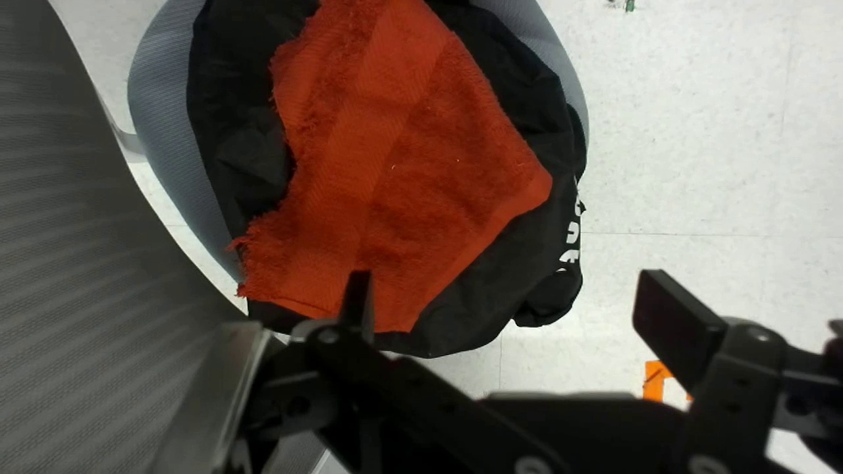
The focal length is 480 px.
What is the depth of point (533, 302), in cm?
51.9
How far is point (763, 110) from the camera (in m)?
1.104
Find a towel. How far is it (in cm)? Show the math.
Pixel: (419, 175)
Edge pixels: (273, 87), (455, 276)
Size in the image = √((455 − 273)² + (276 − 87)²) = 262 px
Physical size ≈ 22.6 cm
Distance = focal length × physical size ÷ size in the image = 480 × 22.6 ÷ 262 = 41.4 cm
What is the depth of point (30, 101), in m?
0.389
